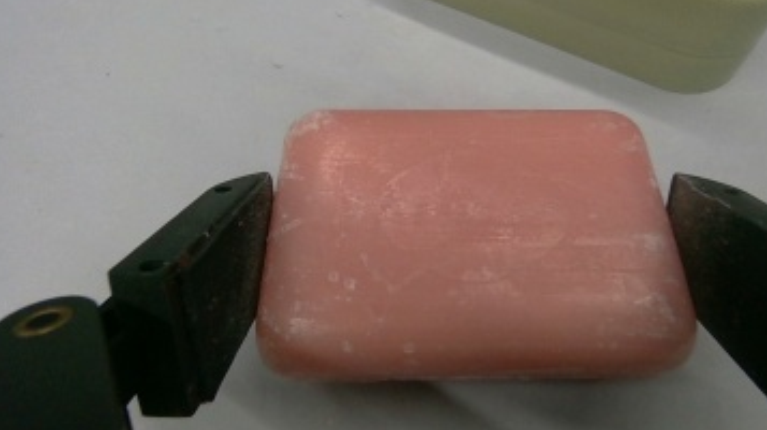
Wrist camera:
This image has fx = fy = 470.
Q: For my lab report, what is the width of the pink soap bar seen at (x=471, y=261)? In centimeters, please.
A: 4.6 cm
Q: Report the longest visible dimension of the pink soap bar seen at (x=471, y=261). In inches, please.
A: 2.6 in
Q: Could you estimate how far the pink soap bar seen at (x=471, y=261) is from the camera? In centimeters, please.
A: 7.3 cm
